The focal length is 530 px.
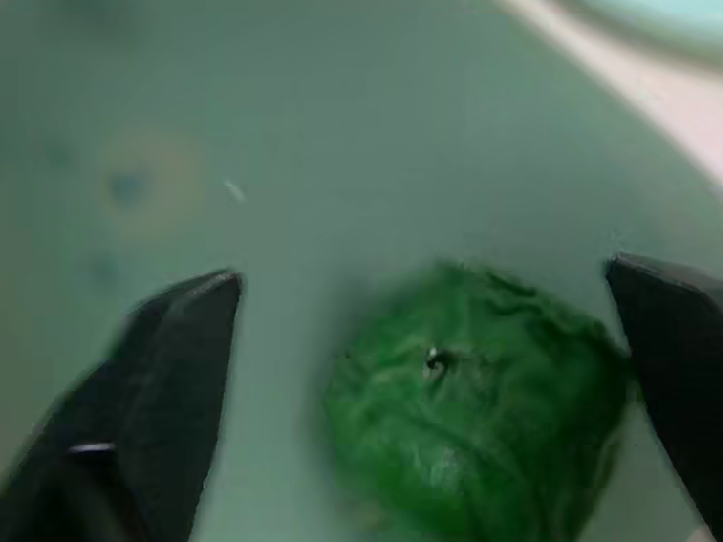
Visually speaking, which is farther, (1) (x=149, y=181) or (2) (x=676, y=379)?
(1) (x=149, y=181)

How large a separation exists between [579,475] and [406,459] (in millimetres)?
29

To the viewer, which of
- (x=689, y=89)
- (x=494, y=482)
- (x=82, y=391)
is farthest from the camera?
(x=689, y=89)

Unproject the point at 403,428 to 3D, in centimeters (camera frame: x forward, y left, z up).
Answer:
(9.4, -0.7, -2.7)

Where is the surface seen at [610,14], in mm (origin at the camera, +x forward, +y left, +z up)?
(192, -93, 96)

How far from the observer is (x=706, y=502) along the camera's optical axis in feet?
0.239

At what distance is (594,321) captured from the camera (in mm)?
96

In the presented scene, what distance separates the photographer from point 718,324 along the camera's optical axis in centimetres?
6.9

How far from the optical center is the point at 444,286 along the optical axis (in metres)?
0.107

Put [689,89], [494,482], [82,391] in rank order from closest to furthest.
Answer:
[82,391] → [494,482] → [689,89]

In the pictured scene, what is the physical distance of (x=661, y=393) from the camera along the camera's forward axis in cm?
8.3

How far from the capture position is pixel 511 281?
0.107m

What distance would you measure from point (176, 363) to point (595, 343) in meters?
0.070

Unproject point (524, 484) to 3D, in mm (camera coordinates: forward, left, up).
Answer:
(88, -27, -35)

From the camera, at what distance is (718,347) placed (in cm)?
6.9

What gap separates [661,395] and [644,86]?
133 millimetres

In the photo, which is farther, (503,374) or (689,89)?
(689,89)

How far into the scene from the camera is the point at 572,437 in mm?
89

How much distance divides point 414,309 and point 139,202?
11.0cm

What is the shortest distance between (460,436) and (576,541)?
0.031 metres

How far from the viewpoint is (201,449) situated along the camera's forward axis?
0.076 m

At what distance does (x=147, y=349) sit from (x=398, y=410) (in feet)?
0.153
